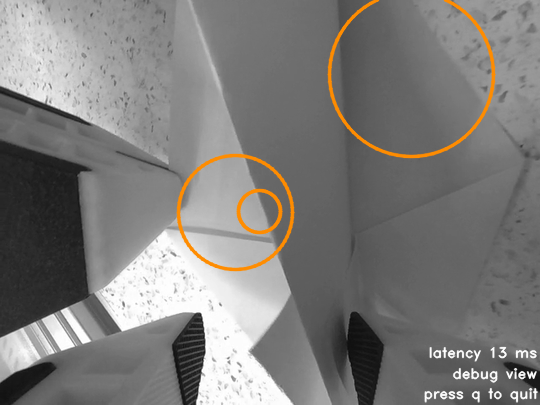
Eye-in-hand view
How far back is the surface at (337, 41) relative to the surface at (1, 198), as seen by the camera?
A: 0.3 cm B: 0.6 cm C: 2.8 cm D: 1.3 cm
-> C
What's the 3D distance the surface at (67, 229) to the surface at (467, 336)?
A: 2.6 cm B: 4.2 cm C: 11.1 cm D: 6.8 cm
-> C
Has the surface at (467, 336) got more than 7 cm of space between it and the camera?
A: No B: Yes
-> B
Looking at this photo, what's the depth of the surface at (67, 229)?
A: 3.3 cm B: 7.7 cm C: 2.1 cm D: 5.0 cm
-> B
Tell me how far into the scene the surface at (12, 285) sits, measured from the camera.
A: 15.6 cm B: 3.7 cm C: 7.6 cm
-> C
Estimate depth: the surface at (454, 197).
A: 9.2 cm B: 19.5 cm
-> A
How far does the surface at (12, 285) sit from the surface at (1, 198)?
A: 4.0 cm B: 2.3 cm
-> B
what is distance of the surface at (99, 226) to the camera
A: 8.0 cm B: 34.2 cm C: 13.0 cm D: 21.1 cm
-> A
